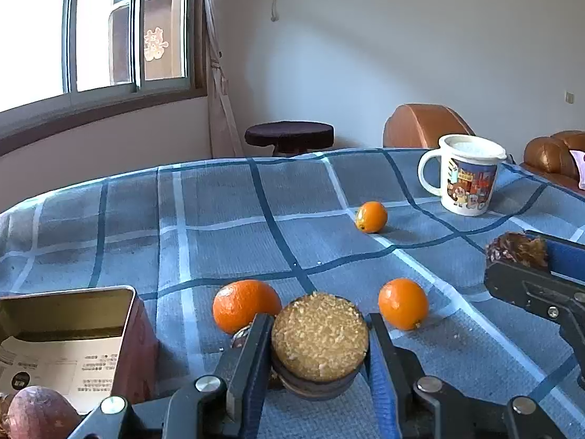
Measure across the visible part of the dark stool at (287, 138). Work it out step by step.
Actual size ≈ 59.3 cm
Edges: (245, 138), (333, 138)
Apparent size = 333 - 245 = 88 px
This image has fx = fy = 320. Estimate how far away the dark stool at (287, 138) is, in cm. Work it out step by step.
Distance from the camera = focal length · actual size / apparent size = 320 · 59.3 / 88 = 215.6 cm
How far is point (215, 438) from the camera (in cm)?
6.5
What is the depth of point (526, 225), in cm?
36.8
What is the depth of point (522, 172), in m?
0.443
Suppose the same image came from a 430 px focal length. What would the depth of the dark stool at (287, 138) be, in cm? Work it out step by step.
Distance from the camera = focal length · actual size / apparent size = 430 · 59.3 / 88 = 289.8 cm
